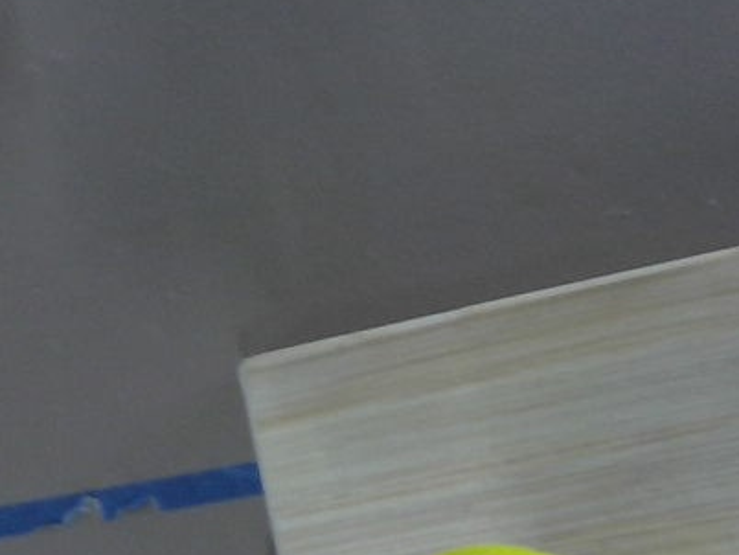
<question>Point [46, 89] and point [662, 118]: which is further from the camera?</question>
<answer>point [46, 89]</answer>
<question>What is the distance between the camera and point [208, 221]?</question>
<answer>27.4 cm</answer>
<question>camera to point [280, 199] distance pls</question>
<answer>26.8 cm</answer>
<question>From this vantage point, how far off is point [429, 212]?</question>
<answer>25.8 cm</answer>
<question>Would you say point [32, 302] sits under 68 cm away from the camera? Answer yes or no.</question>
<answer>yes</answer>
<question>Distance from camera to point [657, 138]: does it exceed 10 cm? Answer yes or no.</question>
<answer>yes</answer>
